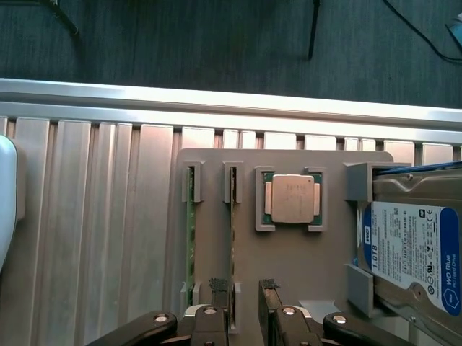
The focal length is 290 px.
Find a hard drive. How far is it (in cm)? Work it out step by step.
Location: (409, 232)
Opposite edges: (409, 167), (409, 321)
Apparent size = 321 - 167 = 154 px
True size ≈ 10.4 cm
Distance from the camera = focal length × true size / apparent size = 290 × 10.4 / 154 = 19.6 cm
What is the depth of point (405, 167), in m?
0.208
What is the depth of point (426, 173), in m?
0.178
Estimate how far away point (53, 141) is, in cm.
27.2
